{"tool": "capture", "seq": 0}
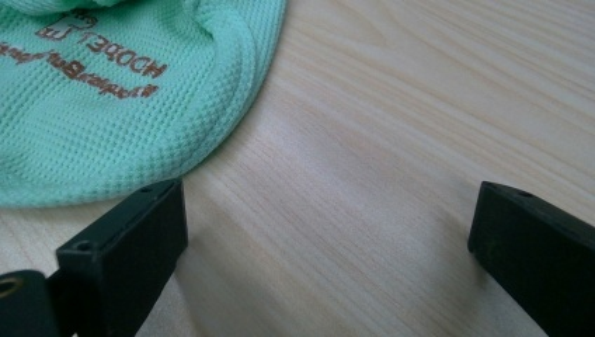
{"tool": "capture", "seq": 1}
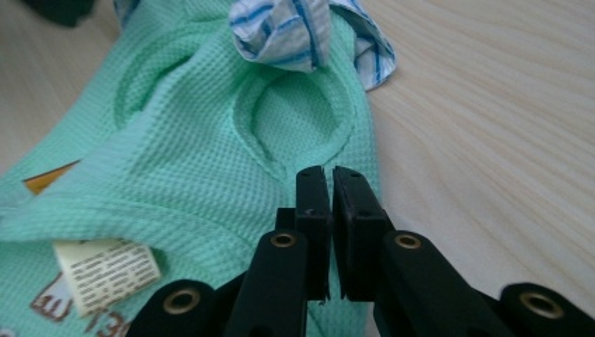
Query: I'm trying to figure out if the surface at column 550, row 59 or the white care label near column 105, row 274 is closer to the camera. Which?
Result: the white care label near column 105, row 274
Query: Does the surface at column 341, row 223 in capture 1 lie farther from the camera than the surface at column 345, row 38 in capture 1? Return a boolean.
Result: false
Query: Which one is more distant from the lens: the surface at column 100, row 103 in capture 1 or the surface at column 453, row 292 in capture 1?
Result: the surface at column 100, row 103 in capture 1
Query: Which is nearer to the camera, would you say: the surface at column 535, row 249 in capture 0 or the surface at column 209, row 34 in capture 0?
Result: the surface at column 535, row 249 in capture 0
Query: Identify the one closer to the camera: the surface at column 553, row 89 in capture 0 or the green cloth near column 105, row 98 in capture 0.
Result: the green cloth near column 105, row 98 in capture 0
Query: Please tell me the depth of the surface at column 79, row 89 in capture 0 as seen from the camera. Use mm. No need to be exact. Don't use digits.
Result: one hundred eight millimetres
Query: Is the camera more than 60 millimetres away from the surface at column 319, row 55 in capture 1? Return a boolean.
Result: true
